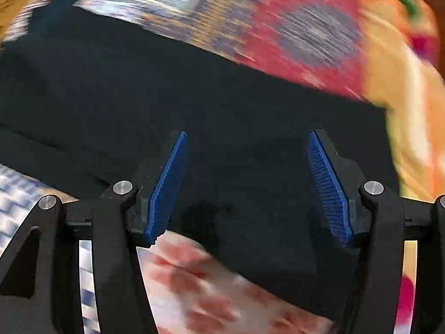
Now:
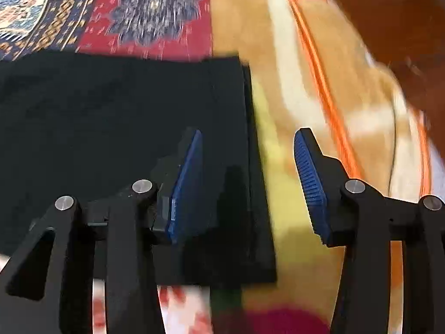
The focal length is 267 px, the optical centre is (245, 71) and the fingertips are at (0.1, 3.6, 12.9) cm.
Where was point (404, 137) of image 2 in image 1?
out of view
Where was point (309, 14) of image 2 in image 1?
[430, 80]
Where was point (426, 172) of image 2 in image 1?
out of view
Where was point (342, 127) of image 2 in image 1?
[435, 164]
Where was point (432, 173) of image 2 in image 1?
out of view
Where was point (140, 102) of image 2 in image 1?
[320, 121]
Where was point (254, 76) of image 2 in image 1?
[395, 117]
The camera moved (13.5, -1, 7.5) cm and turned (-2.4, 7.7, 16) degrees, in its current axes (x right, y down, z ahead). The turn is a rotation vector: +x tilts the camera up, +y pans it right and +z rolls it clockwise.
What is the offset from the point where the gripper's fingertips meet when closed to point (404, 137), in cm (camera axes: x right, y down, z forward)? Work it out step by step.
In image 1: out of view, so can't triangulate
Depth ≈ 20.4 cm
Right of the camera ≈ 14.3 cm
Down from the camera ≈ 5.9 cm
From the fingertips = (right, down, depth) - fingertips = (14.3, 5.9, 20.4) - (0.1, 3.6, 12.9) = (14.2, 2.3, 7.5) cm
Between the fingers? no
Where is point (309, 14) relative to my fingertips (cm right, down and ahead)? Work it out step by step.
In image 1: (430, 80)
Lens distortion: too large to triangulate
Depth ≈ 25.5 cm
Right of the camera ≈ 6.3 cm
Down from the camera ≈ -5.6 cm
From the fingertips = (right, down, depth) - fingertips = (6.3, -5.6, 25.5) - (0.1, 3.6, 12.9) = (6.2, -9.2, 12.6) cm
Between the fingers? no
